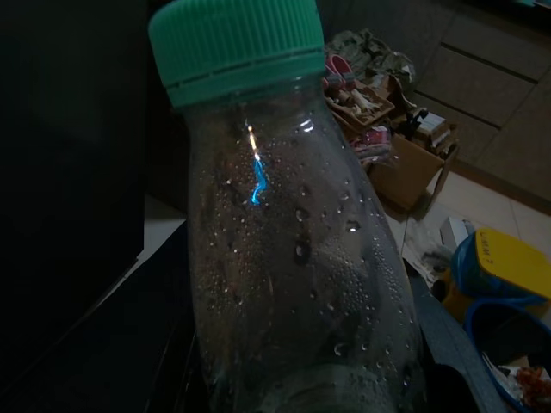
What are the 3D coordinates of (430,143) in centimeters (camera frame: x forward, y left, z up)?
(132.1, -58.2, 22.4)

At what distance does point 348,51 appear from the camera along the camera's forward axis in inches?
58.46

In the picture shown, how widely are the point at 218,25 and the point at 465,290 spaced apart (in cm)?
115.8

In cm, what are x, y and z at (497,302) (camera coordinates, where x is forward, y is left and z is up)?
(88.0, -55.8, -25.3)

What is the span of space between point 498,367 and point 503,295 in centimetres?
22.3

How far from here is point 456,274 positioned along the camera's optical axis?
107.9 centimetres

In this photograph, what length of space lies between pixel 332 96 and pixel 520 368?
88.9 cm

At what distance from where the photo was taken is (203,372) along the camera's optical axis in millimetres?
69

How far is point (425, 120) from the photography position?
133.4cm

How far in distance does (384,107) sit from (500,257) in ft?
1.96

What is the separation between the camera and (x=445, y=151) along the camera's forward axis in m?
1.37

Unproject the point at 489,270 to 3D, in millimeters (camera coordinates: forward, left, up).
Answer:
(971, -594, -190)

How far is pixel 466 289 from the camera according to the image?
1026 mm

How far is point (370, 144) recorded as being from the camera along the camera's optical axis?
111.1 cm

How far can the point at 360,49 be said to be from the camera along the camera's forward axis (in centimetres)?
148.7

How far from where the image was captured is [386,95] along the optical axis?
4.562ft
